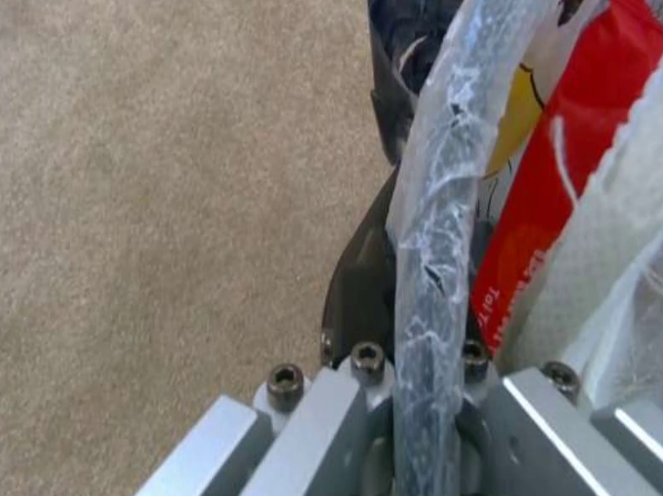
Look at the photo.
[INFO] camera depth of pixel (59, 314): 37.5 cm.
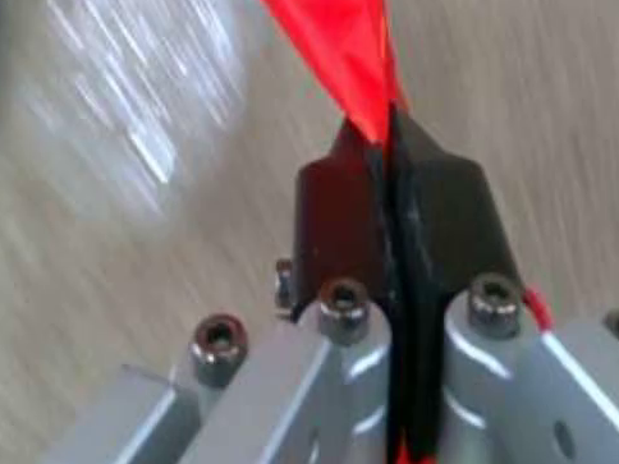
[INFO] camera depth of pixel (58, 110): 24.1 cm.
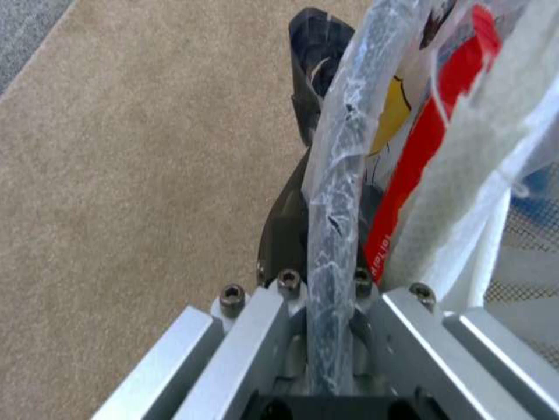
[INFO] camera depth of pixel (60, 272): 35.0 cm.
